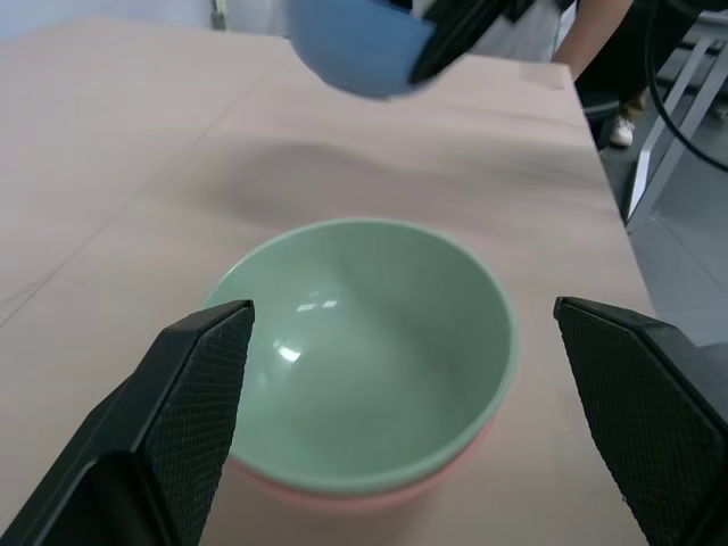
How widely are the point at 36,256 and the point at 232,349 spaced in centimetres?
31.9

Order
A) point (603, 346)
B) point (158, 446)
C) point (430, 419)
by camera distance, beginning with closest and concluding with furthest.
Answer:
point (158, 446) < point (603, 346) < point (430, 419)

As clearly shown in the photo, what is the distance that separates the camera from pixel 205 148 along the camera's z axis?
431 mm

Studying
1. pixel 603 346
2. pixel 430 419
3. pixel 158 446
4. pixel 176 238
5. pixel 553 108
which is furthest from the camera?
pixel 553 108

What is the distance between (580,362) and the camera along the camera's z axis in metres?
0.09

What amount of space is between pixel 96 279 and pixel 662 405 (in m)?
0.33

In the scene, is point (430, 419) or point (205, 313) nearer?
point (205, 313)

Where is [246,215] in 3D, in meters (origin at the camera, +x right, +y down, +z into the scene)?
(-0.091, -0.046, 0.347)

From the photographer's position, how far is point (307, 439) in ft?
0.68

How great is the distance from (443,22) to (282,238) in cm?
14.5

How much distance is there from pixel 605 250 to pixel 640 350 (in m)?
0.28

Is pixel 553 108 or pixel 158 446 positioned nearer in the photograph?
pixel 158 446

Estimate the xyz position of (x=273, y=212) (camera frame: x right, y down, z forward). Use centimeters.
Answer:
(-7.0, -4.9, 34.8)

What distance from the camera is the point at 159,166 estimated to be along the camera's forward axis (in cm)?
41.0

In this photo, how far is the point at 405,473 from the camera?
16.4 cm

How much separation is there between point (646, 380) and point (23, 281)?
1.191ft

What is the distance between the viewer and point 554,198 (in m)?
0.36

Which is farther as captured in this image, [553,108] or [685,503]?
[553,108]

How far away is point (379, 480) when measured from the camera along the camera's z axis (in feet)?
0.53

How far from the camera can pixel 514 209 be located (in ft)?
1.15

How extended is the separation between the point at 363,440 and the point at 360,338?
0.06 meters

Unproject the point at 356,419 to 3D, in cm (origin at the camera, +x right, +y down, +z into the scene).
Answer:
(-0.4, 6.9, 21.4)

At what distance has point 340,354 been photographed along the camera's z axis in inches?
9.43
